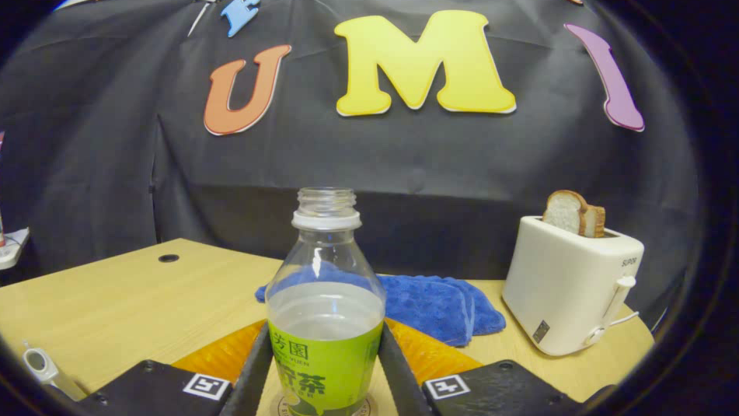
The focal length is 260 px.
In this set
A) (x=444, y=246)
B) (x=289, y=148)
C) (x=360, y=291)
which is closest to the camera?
(x=360, y=291)

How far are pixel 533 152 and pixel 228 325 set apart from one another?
1.857ft

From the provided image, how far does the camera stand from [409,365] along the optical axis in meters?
0.084

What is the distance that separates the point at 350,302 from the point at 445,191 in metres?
0.355

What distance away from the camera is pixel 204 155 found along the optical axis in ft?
1.952

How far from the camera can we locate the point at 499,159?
383 mm

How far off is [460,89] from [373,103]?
0.174m

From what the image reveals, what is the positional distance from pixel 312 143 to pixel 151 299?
467 millimetres

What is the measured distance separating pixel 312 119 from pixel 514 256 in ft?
1.599

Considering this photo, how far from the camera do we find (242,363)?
0.075m

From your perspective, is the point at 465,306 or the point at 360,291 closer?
the point at 360,291

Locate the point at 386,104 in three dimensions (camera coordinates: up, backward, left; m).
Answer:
(0.225, -0.442, -0.039)

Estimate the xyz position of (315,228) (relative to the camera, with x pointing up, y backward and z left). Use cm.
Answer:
(-1.0, -10.5, 2.3)

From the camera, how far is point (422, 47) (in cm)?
40.7

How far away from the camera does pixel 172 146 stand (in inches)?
25.56

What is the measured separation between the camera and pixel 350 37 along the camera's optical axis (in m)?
0.456

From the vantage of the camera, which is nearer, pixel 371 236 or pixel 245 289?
pixel 245 289

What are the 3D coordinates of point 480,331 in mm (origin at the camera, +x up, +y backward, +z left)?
(-183, -272, -157)

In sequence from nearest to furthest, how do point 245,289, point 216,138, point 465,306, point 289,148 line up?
1. point 465,306
2. point 245,289
3. point 289,148
4. point 216,138

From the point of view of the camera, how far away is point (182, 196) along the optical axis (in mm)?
664

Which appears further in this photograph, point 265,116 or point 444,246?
point 265,116

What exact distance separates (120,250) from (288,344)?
1.008 m

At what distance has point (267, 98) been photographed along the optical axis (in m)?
0.529
